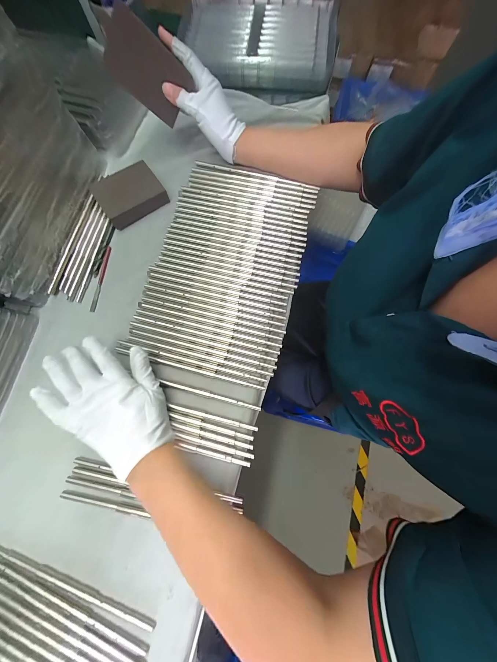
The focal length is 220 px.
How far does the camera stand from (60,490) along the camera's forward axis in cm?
26.9

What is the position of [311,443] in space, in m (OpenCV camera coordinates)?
(0.277, 0.493, 0.968)

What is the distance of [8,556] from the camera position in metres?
0.257

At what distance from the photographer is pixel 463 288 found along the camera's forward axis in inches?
6.45

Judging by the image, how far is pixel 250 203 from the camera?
352 millimetres

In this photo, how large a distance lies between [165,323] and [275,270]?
0.178m

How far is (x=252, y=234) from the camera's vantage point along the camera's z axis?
340 mm

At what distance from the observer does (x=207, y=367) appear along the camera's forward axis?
0.977 ft

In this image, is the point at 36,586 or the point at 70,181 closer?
the point at 36,586

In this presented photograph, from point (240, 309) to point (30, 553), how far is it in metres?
0.383

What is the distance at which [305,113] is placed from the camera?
379mm

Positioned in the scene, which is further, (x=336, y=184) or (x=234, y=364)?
(x=336, y=184)

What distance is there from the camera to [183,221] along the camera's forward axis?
1.155 ft

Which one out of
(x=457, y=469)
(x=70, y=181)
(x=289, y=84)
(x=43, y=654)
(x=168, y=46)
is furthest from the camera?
(x=289, y=84)

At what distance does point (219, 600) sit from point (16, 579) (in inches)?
10.54

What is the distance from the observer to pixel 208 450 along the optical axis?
274mm

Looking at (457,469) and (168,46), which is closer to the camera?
(457,469)

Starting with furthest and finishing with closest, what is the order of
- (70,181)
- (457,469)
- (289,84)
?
(289,84)
(70,181)
(457,469)

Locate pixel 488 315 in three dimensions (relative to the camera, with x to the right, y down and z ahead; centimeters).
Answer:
(16.3, -1.1, 15.1)

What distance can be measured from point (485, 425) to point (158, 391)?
11.44 inches

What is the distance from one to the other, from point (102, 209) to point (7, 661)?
1.786 ft

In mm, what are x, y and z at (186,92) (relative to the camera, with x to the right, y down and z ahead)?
(-84, -324, 301)

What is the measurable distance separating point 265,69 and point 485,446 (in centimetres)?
59.2
